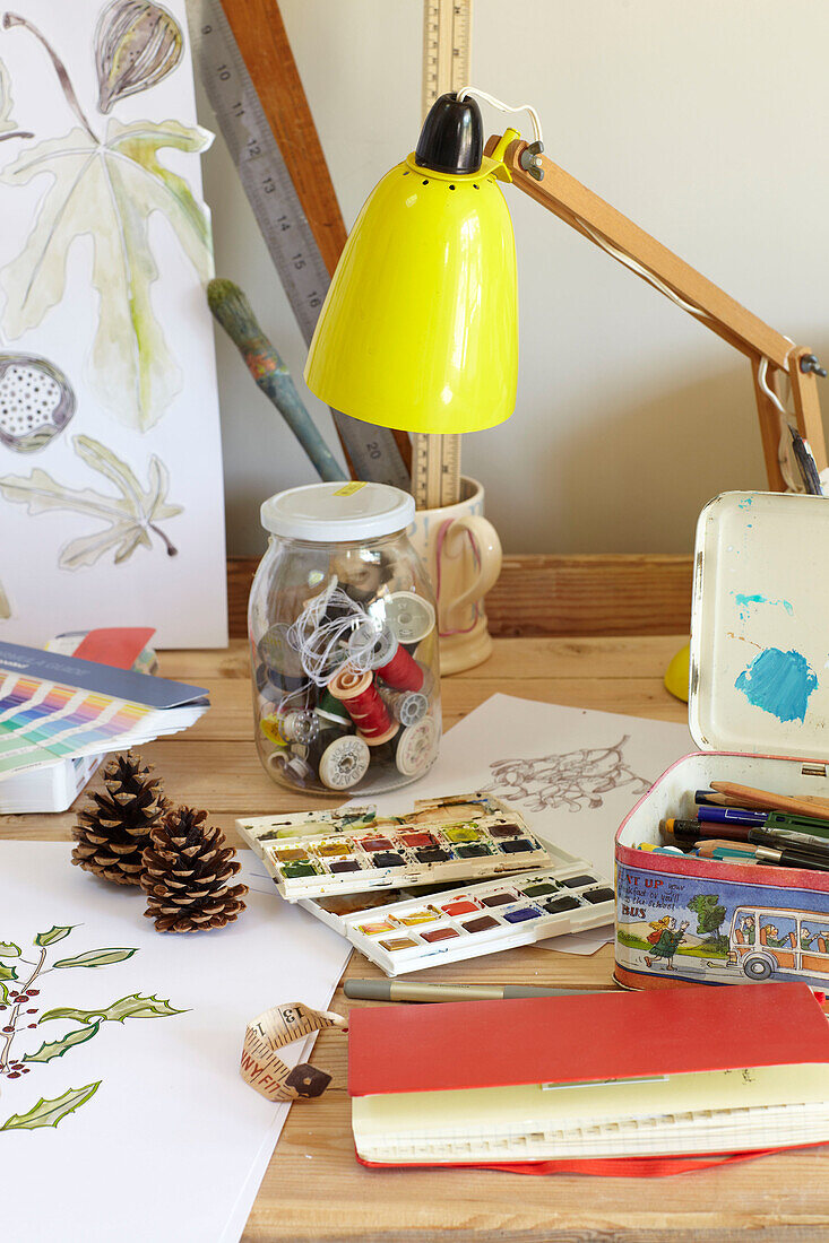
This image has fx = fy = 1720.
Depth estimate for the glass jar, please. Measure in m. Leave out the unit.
0.87
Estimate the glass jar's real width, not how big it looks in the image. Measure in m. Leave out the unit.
0.10
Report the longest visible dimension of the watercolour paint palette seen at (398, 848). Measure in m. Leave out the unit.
0.13
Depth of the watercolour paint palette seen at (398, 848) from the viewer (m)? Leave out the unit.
0.81
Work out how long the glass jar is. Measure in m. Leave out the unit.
0.16
